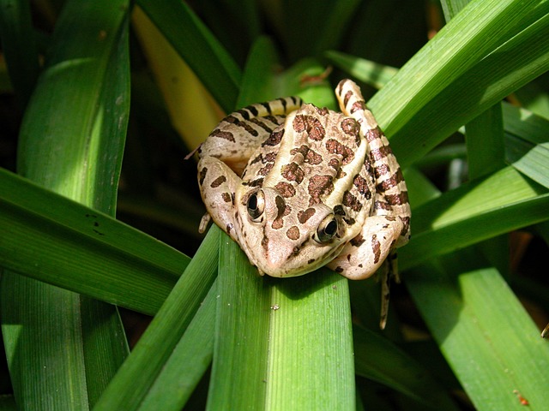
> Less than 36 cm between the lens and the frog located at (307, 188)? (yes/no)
yes
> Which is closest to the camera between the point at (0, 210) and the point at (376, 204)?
the point at (0, 210)
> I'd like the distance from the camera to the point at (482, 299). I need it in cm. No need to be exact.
17 cm
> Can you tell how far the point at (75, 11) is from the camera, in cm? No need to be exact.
18 cm
